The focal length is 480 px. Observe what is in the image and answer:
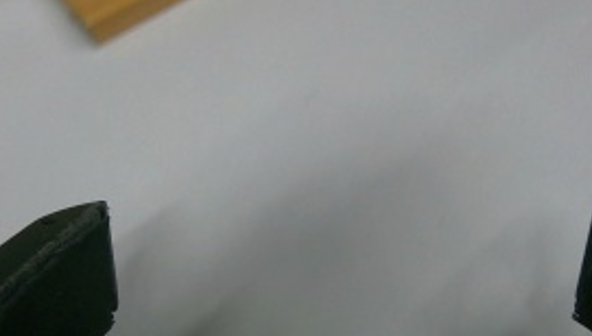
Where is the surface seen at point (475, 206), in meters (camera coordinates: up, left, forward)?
(-0.011, -0.050, 0.132)

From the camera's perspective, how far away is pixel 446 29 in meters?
0.165

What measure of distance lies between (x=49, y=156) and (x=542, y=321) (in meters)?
0.147

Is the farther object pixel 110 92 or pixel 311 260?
pixel 110 92

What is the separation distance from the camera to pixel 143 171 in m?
0.142

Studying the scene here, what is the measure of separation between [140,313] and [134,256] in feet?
0.052

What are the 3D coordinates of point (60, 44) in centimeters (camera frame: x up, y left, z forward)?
(4.3, 8.2, 16.8)

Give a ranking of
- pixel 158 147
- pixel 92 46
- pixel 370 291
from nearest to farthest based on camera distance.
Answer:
pixel 370 291
pixel 158 147
pixel 92 46

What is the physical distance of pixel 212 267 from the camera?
0.126 m

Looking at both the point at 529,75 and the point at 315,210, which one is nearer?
the point at 315,210

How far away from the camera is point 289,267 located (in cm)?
12.6

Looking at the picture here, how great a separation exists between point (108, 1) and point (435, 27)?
0.112m

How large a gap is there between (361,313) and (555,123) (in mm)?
85

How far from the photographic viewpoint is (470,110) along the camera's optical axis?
148 millimetres

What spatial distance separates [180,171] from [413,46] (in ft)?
0.287

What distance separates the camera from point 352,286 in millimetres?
123

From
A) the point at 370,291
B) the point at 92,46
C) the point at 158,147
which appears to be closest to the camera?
the point at 370,291

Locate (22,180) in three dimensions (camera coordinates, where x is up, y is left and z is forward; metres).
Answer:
(-0.004, 0.081, 0.142)

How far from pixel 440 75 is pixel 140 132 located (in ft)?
0.319

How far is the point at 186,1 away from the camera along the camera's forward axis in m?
0.176

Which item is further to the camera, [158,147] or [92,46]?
[92,46]

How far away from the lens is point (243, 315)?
4.73 inches

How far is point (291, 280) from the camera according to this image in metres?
0.124
